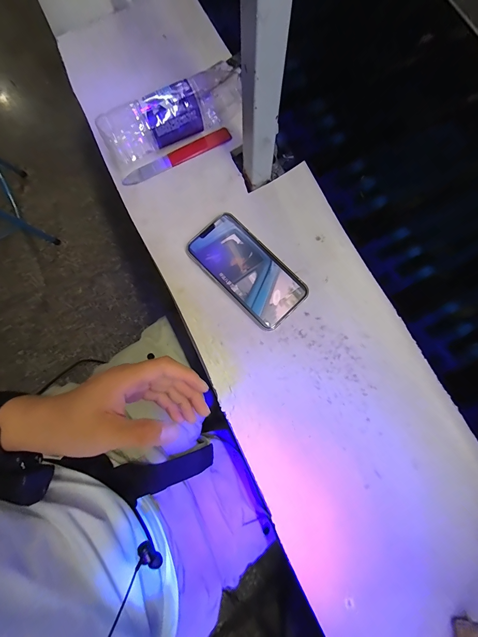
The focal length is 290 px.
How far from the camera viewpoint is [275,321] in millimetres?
369

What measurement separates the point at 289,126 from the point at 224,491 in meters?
0.624

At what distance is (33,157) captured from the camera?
1.380 metres

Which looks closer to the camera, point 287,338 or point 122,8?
point 287,338

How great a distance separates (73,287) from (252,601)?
1305mm

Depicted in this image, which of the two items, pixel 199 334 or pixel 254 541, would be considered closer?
pixel 199 334

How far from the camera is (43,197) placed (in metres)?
1.265

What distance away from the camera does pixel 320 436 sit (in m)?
0.352

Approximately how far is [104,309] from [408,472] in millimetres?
1089

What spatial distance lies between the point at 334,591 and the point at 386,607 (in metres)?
0.055

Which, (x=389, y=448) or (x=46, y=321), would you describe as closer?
(x=389, y=448)

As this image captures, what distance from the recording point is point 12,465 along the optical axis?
26.0 cm

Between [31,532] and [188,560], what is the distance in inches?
8.96

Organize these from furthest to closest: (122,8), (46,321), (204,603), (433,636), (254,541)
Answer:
(46,321) > (122,8) > (254,541) > (204,603) > (433,636)

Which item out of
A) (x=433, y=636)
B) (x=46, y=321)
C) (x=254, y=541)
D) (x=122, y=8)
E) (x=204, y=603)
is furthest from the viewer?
(x=46, y=321)

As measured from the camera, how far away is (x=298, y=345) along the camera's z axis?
37.1cm

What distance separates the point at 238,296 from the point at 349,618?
0.377m

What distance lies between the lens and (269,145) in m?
0.345

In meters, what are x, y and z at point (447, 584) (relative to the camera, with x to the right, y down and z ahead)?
(0.224, 0.286, 0.310)

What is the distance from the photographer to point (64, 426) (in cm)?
24.9

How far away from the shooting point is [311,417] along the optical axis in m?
0.357

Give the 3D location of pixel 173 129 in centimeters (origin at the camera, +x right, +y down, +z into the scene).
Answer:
(-8.8, -25.5, 38.8)

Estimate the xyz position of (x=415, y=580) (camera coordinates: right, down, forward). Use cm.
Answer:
(19.2, 28.5, 31.4)
